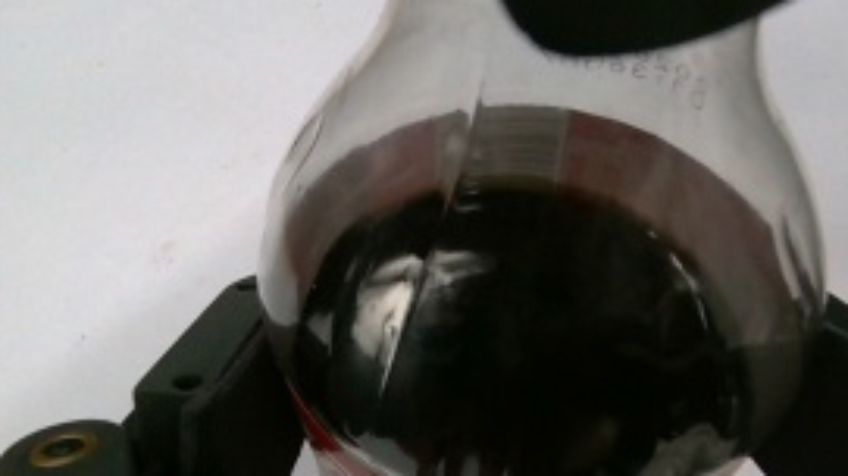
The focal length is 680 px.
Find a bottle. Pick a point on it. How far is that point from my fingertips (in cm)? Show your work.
Where the fingertips would meet: pixel (530, 319), depth: about 11.2 cm
Bottle: pixel (546, 283), depth: about 6.5 cm
Ahead = object depth - fingertip depth = 6.5 - 11.2 = -4.7 cm
Right of the fingertips: about -0.3 cm
Down from the fingertips: about -0.4 cm
Total distance = sqrt(ahead^2 + right^2 + down^2) = sqrt((-4.7)^2 + (-0.3)^2 + (-0.4)^2) = 4.7 cm
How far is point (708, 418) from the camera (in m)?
0.071
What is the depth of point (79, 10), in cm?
32.6
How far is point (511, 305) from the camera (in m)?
0.065
